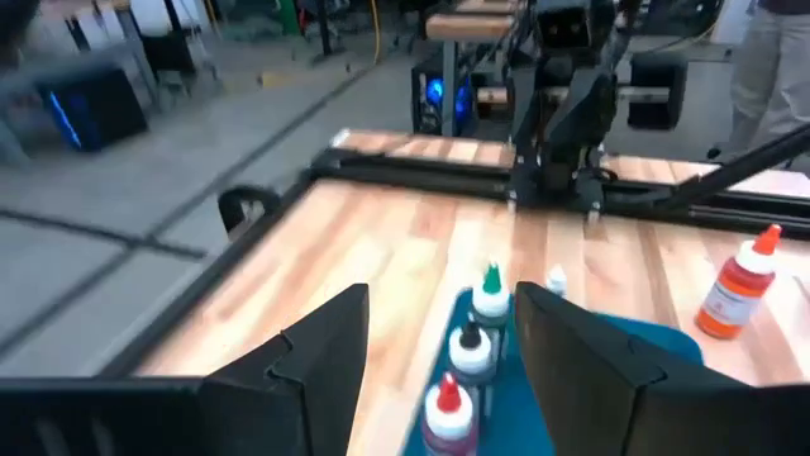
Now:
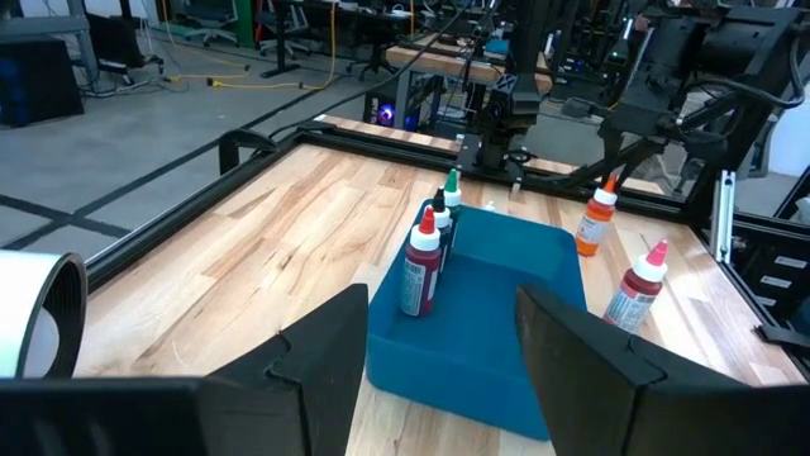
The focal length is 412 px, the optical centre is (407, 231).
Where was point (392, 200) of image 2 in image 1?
[426, 262]
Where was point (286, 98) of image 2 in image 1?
[335, 84]
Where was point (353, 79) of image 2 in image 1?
[401, 53]
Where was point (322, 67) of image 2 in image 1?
[368, 46]
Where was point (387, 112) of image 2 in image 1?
[437, 88]
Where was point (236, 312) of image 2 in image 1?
out of view
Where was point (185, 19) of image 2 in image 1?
[232, 15]
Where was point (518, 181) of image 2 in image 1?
[595, 209]
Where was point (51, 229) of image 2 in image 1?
[125, 259]
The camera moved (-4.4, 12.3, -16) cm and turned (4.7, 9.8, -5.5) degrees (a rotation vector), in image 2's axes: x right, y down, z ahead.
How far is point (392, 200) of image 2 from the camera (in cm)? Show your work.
Match in image 1: (426, 262)
Lens distortion: small
With the camera's turn undone = (426, 262) rotated by (-4.7, -9.8, 5.5) degrees = (350, 295)
Parallax in y = 295 − 200 = 95 px
Pixels from centre = 295 − 231 = 64 px
Depth = (focal length × move down − pixels from centre × move ahead) / parallax = (412 × 12.3 − 64 × (-16)) / 95 = (5067.6 − (-1024)) / 95 = 6091.6 / 95 = 64.1 cm
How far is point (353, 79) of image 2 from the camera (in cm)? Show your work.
Match in image 1: (401, 53)
Lens distortion: small
With the camera's turn undone = (401, 53) rotated by (-4.7, -9.8, 5.5) degrees = (346, 87)
Parallax in y = 87 − 79 = 8 px, too small to triangulate
Depth by eye ≈ 441.3 cm
